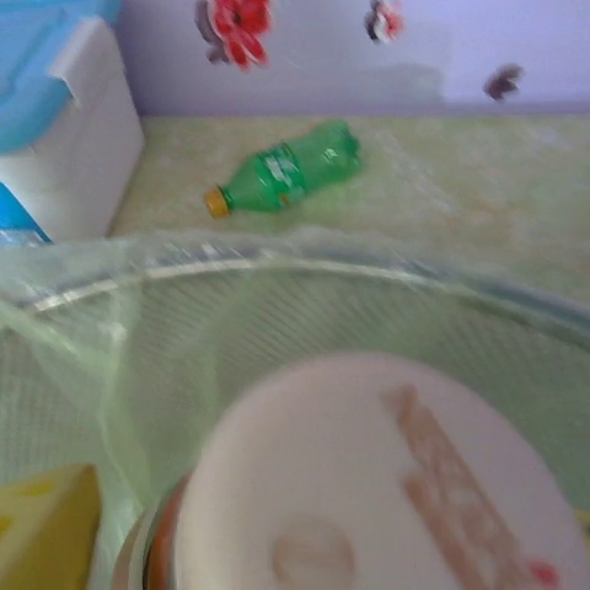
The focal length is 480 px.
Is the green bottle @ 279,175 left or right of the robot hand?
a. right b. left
a
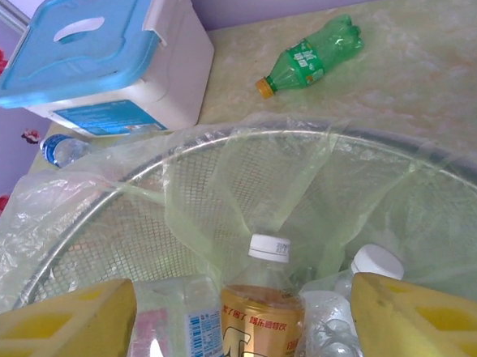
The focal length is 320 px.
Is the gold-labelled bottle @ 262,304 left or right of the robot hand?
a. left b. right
b
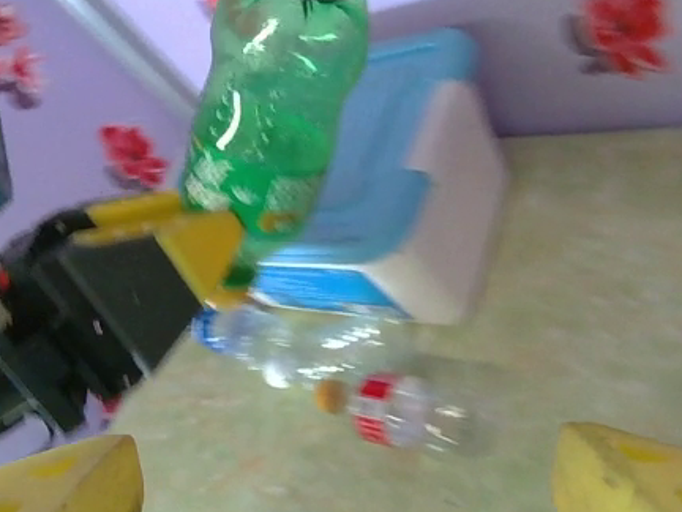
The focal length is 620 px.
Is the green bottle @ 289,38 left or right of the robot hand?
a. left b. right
a
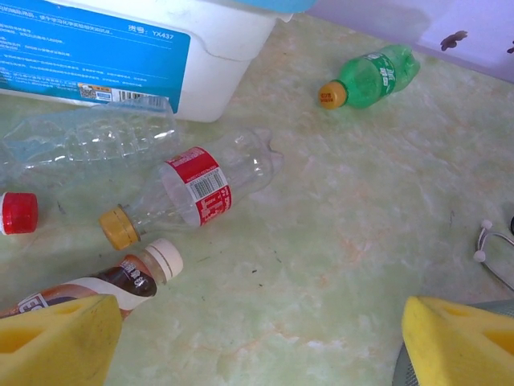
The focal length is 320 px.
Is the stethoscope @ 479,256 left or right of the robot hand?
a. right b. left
a
